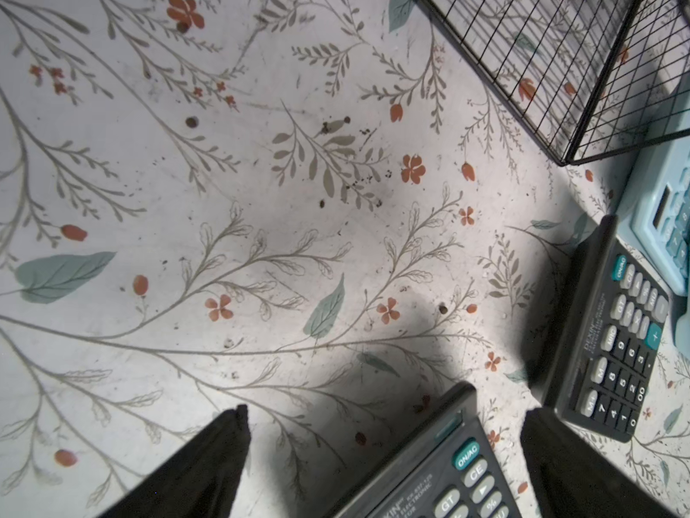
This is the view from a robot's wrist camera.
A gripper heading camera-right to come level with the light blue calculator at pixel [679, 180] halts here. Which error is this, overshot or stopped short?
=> stopped short
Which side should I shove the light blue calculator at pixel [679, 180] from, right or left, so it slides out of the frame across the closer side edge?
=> left
